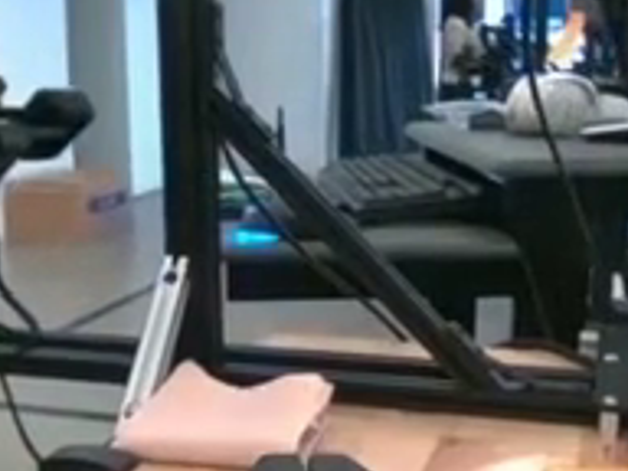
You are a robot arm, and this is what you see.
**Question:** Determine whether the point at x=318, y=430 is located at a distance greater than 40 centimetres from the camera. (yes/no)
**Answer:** Yes.

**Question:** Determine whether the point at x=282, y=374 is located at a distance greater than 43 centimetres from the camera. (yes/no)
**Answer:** Yes.

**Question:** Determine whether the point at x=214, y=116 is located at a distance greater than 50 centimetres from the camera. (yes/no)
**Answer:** Yes.

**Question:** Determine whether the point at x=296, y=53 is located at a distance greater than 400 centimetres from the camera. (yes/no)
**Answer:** Yes.

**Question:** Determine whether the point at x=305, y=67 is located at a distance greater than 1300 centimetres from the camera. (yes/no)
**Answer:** No.

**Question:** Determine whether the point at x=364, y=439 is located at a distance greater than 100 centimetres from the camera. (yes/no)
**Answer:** No.

